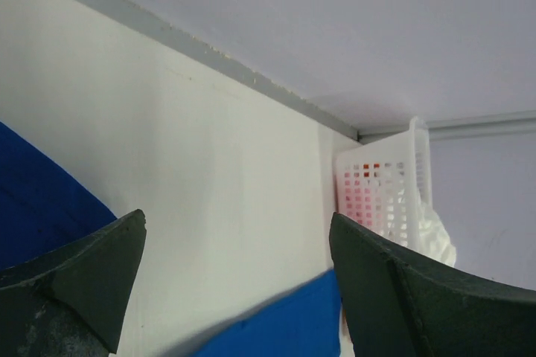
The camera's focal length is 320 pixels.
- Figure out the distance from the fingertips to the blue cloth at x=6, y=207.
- It's 9.2 centimetres.
